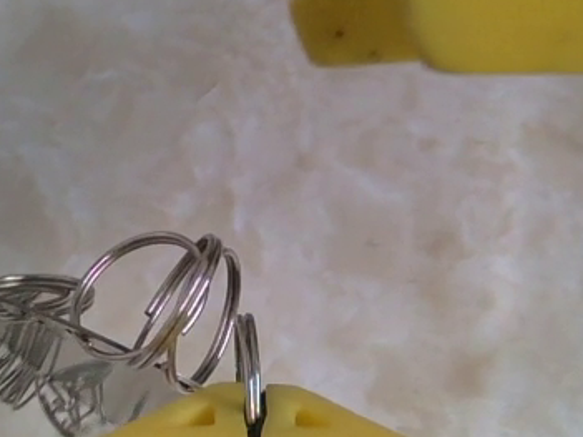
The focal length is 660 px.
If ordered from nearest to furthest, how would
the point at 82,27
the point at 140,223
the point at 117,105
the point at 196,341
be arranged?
1. the point at 196,341
2. the point at 140,223
3. the point at 117,105
4. the point at 82,27

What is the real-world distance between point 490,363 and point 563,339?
4.5 centimetres

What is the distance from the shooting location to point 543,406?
1.032 ft

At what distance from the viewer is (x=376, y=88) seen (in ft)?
1.318

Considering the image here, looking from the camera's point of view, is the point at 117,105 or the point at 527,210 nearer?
the point at 117,105

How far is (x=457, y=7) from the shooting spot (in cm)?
8.8

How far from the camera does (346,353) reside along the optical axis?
306mm

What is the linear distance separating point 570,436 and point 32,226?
267 mm

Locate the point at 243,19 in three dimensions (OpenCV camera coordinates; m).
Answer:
(-0.031, -0.127, 0.409)

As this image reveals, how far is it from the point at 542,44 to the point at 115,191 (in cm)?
26.6

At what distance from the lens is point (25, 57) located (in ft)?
1.166

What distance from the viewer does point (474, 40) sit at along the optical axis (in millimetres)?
90

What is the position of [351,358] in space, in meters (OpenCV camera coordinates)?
(0.027, 0.063, 0.305)

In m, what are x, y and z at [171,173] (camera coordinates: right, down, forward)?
(-0.062, -0.023, 0.336)

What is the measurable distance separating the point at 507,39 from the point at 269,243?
246mm

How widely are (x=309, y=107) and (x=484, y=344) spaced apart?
0.527 ft

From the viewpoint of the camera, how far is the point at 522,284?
34.8 cm

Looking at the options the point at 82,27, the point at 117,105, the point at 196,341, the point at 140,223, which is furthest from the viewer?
the point at 82,27

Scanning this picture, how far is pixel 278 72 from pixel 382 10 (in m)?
0.262

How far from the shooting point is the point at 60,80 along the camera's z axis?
13.87 inches

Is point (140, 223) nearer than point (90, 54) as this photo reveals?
Yes

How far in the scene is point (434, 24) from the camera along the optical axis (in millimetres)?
91
